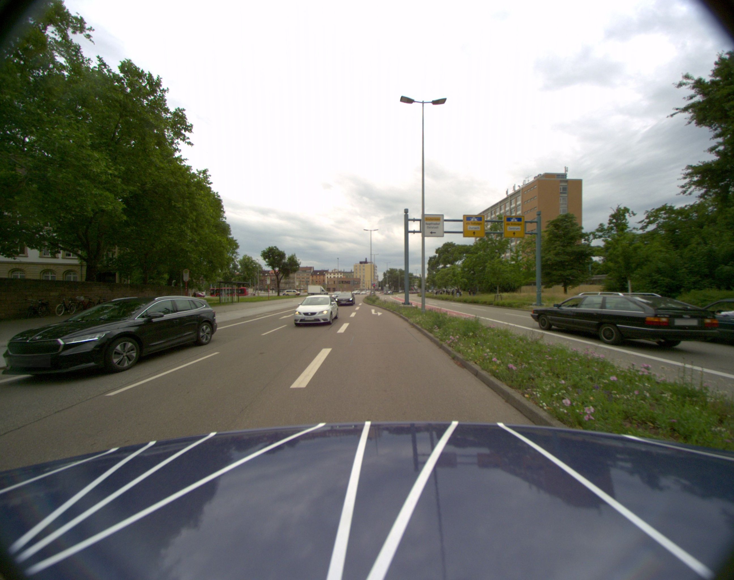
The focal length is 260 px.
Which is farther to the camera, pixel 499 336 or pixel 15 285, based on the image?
pixel 15 285

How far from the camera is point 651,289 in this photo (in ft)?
68.4

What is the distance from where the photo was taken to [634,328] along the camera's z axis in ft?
21.2

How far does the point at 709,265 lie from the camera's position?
18734 millimetres

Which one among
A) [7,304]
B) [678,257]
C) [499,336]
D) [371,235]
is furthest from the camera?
[371,235]

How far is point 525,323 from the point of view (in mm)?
12738

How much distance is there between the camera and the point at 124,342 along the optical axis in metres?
5.89

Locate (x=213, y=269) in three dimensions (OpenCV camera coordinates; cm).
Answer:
(-2510, -385, 4173)

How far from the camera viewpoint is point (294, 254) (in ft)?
190

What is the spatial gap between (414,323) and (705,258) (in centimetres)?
2405

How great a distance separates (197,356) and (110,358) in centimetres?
215

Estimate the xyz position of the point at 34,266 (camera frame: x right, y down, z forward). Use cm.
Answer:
(-4914, -393, 3788)

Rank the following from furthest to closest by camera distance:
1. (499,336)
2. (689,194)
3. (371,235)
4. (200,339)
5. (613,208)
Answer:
(371,235) → (613,208) → (689,194) → (200,339) → (499,336)

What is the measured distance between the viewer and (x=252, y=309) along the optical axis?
2463cm

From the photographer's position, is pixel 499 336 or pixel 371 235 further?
pixel 371 235

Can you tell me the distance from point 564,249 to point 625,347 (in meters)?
31.2

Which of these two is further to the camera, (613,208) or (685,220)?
(613,208)

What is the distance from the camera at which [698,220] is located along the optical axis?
23163 mm

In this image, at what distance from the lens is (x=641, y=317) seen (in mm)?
6422

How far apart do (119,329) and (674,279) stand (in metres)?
30.9

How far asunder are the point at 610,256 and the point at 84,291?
109 feet

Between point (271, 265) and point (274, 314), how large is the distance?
1519 inches

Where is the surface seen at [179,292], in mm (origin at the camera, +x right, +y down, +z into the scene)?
(-28249, 17, 38473)
